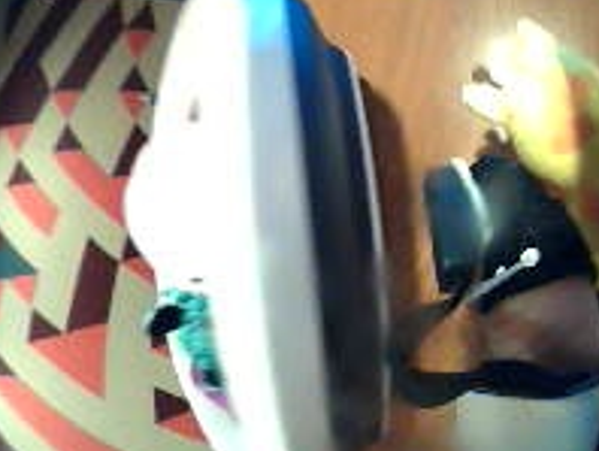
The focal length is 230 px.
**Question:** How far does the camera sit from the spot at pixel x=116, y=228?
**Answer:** Approx. 1.644 meters.

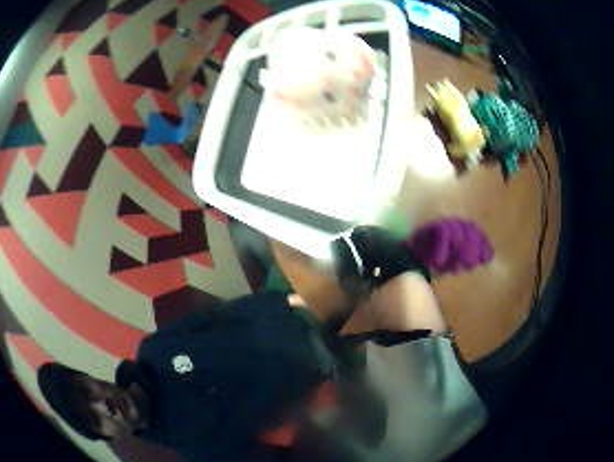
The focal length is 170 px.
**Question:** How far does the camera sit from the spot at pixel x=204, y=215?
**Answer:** Approx. 1.528 meters.

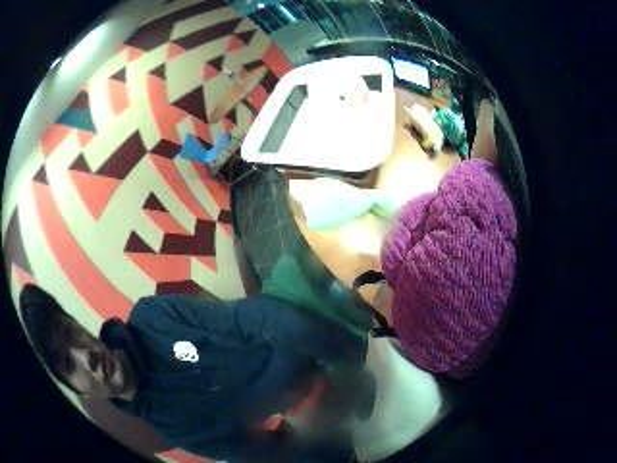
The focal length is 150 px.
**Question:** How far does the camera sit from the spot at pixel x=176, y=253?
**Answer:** Approx. 1.089 meters.

